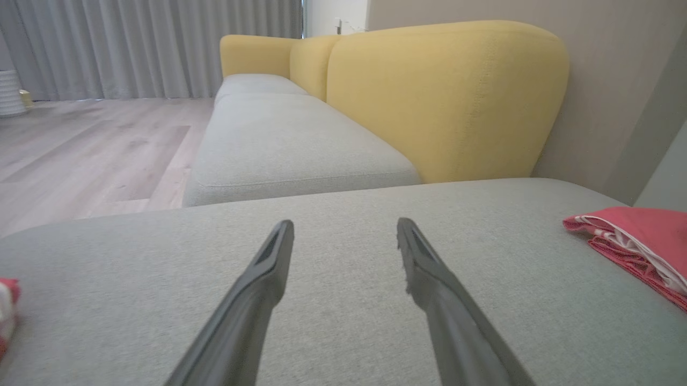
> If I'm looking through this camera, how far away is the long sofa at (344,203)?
395 mm
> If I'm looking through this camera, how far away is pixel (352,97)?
1168 mm
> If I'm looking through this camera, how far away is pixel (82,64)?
2669 mm
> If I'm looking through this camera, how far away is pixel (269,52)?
2428 mm
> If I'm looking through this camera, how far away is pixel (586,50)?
599 mm
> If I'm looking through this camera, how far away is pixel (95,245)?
290 mm
